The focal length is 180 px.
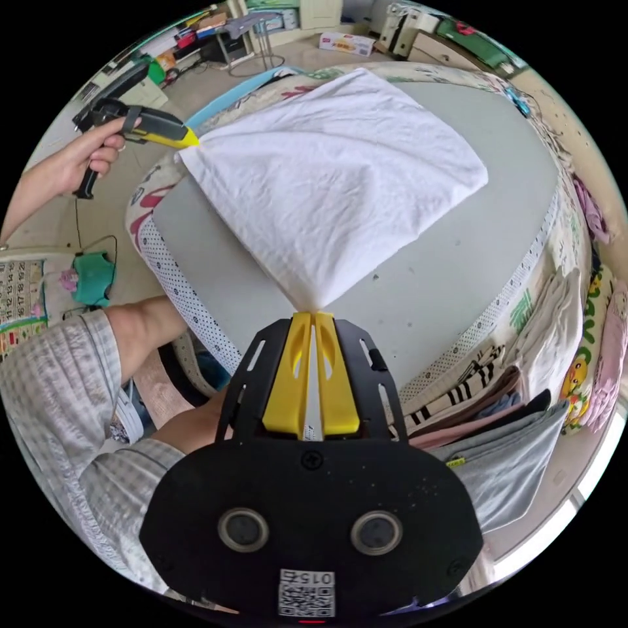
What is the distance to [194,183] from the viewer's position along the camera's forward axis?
0.152 meters

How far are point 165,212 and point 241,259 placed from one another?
0.130m

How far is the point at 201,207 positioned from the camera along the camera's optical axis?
0.160 metres

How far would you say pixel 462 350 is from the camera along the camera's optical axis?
0.583ft

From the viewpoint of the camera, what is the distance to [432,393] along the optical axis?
0.636 feet

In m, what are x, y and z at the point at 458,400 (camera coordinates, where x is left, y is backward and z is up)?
(-0.193, -0.192, -0.108)

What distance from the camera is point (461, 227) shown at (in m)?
0.150

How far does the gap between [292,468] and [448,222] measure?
0.236 metres

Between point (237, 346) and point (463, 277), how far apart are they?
270 millimetres

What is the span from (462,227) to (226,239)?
0.848 ft

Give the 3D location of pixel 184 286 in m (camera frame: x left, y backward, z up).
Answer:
(0.161, -0.191, 0.042)

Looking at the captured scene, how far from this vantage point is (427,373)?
18.8 cm

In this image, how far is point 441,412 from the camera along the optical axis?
196 millimetres

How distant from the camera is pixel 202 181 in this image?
0.146 metres

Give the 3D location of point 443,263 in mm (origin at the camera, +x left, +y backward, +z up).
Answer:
(-133, -160, 60)

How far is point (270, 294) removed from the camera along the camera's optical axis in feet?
0.607

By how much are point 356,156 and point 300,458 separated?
0.233 metres
